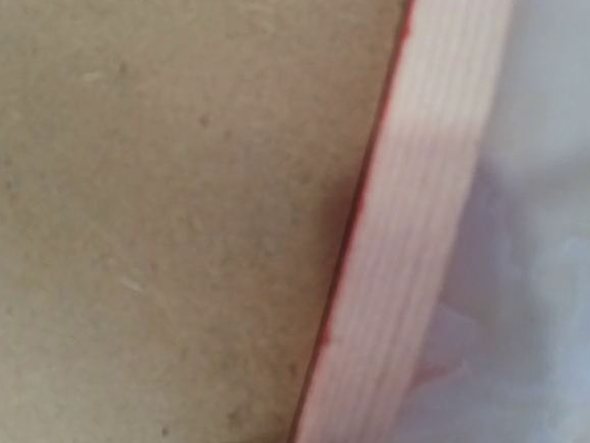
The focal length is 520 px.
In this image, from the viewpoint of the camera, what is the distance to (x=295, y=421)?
0.093 meters

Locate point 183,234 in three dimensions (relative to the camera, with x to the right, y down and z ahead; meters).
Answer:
(-0.020, 0.002, 0.091)

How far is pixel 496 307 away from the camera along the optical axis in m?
0.098

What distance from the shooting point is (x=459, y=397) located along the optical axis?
0.101 m

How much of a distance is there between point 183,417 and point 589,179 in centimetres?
9.2

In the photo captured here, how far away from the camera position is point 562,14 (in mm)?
90

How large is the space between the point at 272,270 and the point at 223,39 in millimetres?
42

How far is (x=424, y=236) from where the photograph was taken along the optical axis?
0.278 feet

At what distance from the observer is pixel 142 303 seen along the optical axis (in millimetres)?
92

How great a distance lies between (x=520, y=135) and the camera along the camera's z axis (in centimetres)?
9.4

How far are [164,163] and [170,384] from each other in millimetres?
41

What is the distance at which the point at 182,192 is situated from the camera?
0.090m

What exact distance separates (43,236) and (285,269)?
46 millimetres

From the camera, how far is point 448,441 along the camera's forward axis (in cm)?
10.2

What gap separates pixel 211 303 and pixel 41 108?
4.8cm

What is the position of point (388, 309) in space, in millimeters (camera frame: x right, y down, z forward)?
(16, 15, 86)

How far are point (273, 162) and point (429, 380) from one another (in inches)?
2.11

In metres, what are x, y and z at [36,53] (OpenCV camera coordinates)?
(-0.048, -0.031, 0.088)
